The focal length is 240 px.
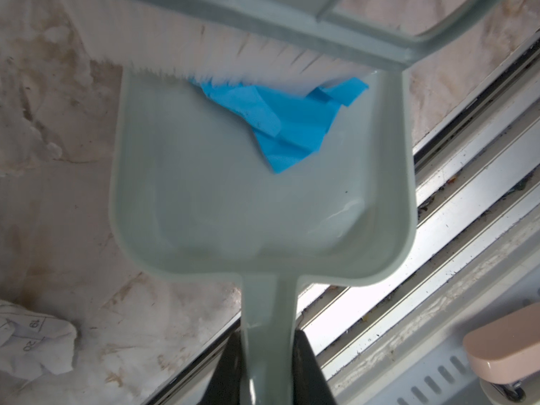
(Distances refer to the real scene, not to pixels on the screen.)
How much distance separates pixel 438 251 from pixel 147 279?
180 mm

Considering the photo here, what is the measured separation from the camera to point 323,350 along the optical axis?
0.518 ft

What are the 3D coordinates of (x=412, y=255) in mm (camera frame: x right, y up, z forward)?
(88, -31, 149)

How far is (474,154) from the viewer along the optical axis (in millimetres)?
141

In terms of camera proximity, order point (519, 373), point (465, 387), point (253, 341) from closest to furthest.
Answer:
point (253, 341)
point (519, 373)
point (465, 387)

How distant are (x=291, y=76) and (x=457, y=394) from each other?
218mm

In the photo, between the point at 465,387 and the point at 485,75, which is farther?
the point at 465,387

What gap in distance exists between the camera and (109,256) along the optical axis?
0.141 metres

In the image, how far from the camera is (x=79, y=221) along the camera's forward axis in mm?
137

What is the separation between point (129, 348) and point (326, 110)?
0.177 metres

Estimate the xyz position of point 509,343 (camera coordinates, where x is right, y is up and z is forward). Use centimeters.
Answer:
(13.5, -7.4, 13.5)

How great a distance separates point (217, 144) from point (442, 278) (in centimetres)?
15.6

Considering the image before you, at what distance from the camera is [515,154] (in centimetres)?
14.1

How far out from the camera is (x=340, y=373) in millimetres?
158

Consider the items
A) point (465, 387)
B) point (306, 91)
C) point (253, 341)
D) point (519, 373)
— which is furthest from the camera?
point (465, 387)

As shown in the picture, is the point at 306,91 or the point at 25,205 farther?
the point at 25,205

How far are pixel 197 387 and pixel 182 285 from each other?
6.8cm

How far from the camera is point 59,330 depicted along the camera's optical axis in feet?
0.463

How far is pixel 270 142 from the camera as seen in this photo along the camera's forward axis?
11.4 centimetres

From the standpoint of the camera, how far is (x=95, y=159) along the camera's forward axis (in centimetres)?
13.2

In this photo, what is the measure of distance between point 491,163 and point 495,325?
9.2 centimetres

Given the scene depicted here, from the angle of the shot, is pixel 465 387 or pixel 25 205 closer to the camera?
pixel 25 205

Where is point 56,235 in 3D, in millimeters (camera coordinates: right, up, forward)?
(-125, -18, 137)
